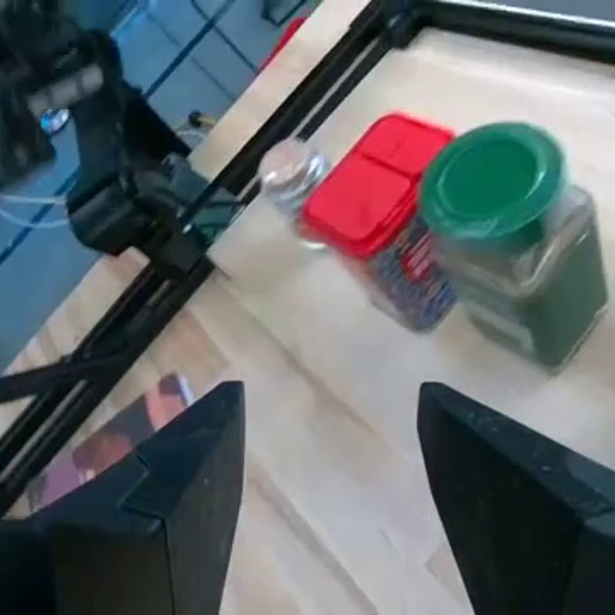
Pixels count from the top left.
Could a parallel gripper set to 4 inches close around the green lid at pixel [496, 176]? Yes or no?
yes
Camera distance of the green-lidded jar at pixel [506, 212]? Answer in inches. Answer in a sentence.
I'd estimate 6.8 inches.
